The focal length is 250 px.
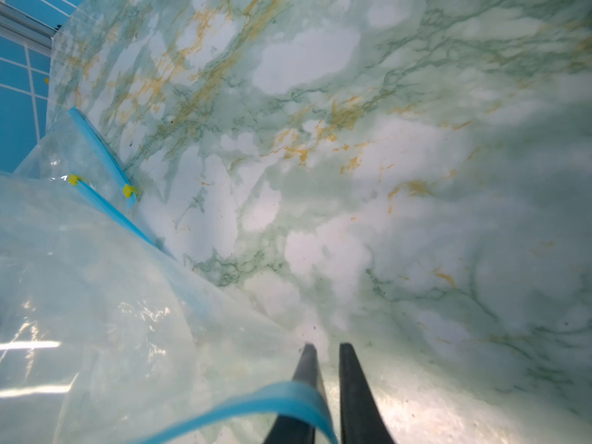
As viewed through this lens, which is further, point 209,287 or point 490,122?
point 209,287

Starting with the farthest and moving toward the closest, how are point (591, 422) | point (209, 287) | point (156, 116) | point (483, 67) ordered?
point (156, 116) → point (209, 287) → point (483, 67) → point (591, 422)

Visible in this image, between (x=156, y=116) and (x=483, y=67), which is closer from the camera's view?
(x=483, y=67)

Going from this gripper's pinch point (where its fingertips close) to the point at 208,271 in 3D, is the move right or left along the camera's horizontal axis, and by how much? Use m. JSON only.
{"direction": "left", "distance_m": 0.079}

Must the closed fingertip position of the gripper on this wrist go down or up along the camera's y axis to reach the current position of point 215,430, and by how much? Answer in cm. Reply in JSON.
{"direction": "down", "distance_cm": 9.1}

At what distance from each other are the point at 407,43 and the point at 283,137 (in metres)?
0.090

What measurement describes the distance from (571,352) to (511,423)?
0.121ft

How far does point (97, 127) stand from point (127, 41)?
0.109 meters

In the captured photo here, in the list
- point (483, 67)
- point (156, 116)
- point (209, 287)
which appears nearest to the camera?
point (483, 67)

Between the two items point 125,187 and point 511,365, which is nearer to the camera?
point 511,365

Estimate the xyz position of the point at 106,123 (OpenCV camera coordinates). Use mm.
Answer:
(-238, -118, 339)

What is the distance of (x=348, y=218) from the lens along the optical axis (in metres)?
0.142

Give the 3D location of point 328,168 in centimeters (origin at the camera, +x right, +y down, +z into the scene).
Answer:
(2.1, -3.1, 15.2)

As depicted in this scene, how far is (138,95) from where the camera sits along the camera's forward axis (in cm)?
29.9

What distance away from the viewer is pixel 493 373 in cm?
10.0

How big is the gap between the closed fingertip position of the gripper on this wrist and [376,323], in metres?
0.048

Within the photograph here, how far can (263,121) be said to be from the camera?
185 millimetres

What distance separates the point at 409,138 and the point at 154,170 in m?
0.246

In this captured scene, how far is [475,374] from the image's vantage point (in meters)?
0.104

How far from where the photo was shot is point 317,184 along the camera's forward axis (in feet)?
0.511

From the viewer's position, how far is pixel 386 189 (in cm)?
13.1

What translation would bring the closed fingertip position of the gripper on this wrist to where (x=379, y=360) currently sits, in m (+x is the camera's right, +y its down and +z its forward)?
(0.034, 0.019, 0.032)

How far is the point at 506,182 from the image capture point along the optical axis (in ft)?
0.331

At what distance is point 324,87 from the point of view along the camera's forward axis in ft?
0.518

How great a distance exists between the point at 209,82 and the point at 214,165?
73 millimetres

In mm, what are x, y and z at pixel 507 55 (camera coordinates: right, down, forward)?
(97, -72, 103)

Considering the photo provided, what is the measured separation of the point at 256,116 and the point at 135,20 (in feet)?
0.857
